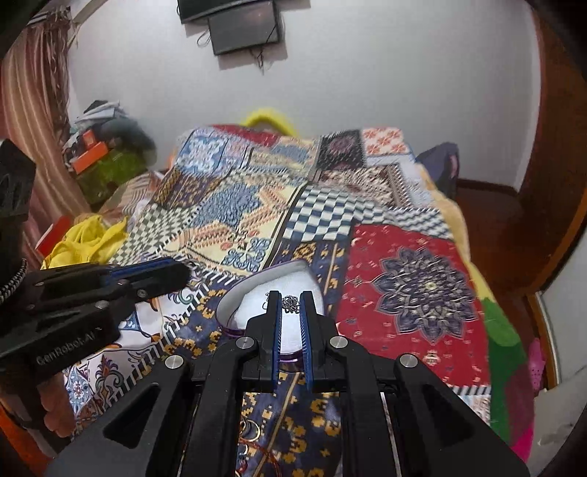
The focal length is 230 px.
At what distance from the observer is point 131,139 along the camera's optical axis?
1237 mm

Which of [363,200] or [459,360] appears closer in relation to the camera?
[459,360]

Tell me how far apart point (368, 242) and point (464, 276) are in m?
0.125

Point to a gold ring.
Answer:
(253, 437)

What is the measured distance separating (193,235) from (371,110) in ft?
4.230

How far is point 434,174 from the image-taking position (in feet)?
3.430

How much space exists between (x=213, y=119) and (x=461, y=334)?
157.2 cm

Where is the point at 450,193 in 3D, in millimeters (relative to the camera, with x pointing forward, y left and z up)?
(1040, -948, 284)

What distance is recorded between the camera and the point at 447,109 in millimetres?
963

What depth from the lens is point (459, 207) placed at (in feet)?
3.869

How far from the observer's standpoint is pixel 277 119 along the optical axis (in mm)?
1240

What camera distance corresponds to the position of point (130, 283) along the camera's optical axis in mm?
103

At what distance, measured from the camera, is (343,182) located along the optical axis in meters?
0.514

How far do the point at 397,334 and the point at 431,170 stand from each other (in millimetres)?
1261

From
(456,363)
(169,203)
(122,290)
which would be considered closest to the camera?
(122,290)

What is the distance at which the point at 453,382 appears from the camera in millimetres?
116

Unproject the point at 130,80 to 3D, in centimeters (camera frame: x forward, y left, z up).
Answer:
(102.6, 113.5, 117.7)

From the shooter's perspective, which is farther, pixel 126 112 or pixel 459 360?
pixel 126 112
